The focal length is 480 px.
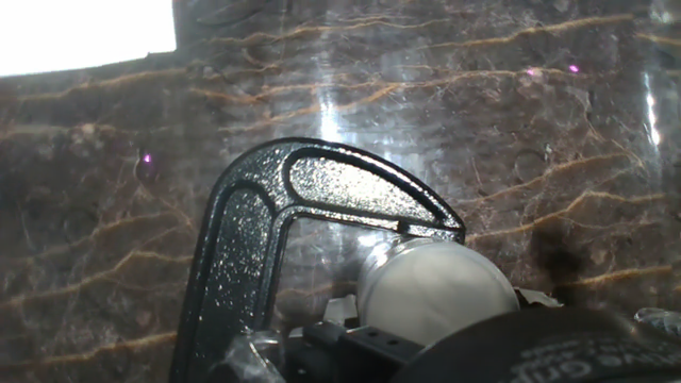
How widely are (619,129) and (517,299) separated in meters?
0.140

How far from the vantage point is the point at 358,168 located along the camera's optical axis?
26.0 cm

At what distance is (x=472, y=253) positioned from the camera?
0.202m

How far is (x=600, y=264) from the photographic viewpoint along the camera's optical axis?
271 mm

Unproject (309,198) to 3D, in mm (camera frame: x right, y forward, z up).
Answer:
(-21, 260, -2)

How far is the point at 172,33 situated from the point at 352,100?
0.363 feet

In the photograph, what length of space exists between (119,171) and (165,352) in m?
0.105

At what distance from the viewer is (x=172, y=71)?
0.278 m

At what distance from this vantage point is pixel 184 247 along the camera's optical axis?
0.273 meters

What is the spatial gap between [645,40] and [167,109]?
0.908 ft

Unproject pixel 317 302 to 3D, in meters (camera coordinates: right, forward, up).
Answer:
(-0.017, 0.271, -0.061)

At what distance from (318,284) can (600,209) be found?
165 millimetres

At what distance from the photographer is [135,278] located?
27.3 cm

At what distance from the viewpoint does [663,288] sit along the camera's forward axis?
10.65 inches

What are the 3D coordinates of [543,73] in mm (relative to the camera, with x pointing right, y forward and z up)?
(112, 277, 69)

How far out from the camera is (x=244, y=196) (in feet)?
0.856

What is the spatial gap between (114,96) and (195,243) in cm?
9.6

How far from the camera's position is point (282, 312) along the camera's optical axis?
27.1 centimetres
